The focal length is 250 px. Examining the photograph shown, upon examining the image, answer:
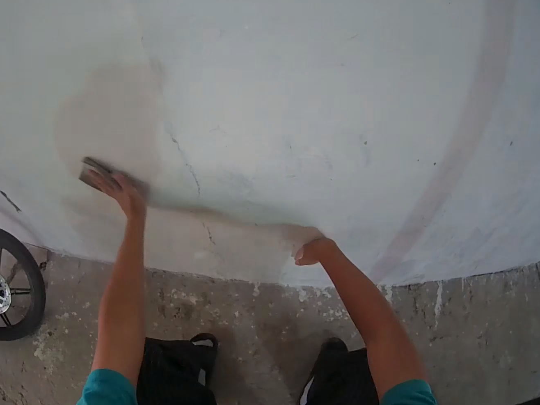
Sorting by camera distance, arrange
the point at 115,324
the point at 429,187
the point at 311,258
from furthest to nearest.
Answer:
the point at 311,258
the point at 429,187
the point at 115,324

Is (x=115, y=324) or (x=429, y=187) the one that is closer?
(x=115, y=324)

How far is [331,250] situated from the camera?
1.655ft

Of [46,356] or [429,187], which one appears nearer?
[429,187]

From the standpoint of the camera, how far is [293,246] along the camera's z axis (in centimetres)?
64.4

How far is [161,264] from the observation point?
813mm

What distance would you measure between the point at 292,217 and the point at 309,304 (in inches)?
16.90

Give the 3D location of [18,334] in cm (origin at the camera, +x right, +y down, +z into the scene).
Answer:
(-107.4, 62.5, 57.1)

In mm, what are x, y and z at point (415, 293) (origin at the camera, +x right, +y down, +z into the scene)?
(589, 347, 827)

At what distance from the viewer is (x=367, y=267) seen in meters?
0.72

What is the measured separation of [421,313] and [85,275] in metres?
1.39

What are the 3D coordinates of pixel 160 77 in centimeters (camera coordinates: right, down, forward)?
(-15.1, -18.1, 30.5)

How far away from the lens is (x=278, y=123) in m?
0.36

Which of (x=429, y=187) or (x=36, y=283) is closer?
(x=429, y=187)

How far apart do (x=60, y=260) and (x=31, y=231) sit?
0.738 ft

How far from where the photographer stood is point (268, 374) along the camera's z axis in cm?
66.4

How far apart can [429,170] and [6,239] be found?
4.390 ft

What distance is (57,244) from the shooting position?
82.3cm

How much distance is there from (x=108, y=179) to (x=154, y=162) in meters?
0.12

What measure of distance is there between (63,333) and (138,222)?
802mm

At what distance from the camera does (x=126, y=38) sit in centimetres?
25.9

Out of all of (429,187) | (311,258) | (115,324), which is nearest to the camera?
(115,324)

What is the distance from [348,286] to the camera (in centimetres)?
40.5
